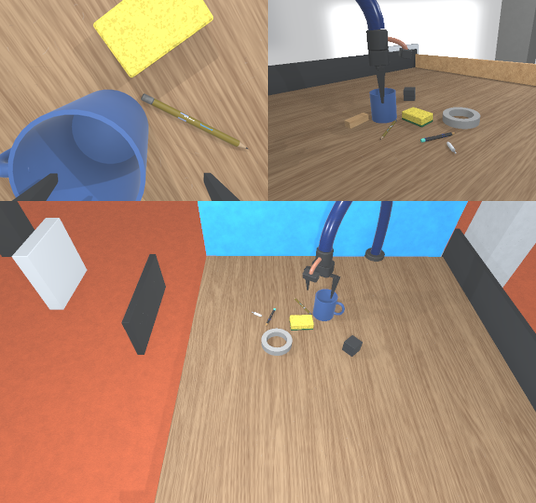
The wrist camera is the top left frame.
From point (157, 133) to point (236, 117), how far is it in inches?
3.34

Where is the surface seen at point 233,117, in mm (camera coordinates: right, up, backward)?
(104, -18, -197)

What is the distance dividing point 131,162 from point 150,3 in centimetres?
14.8

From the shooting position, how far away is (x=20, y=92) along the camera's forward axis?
8.42 inches

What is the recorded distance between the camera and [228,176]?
0.209 meters

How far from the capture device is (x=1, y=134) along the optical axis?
0.738ft

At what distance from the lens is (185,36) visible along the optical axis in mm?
161

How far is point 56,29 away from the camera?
199 millimetres

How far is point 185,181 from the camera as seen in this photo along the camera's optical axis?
0.215 metres

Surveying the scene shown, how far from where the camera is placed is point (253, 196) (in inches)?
8.30

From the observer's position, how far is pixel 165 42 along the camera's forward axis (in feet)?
0.534

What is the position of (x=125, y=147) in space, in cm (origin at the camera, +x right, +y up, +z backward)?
(-0.9, -5.0, -21.0)

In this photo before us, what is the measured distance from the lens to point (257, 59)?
0.606 feet

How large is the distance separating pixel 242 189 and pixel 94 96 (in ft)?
0.631

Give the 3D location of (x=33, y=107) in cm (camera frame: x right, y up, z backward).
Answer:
(-10.6, -0.8, -21.6)

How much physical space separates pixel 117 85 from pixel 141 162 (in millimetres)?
104

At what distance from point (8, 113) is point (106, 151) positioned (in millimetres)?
113
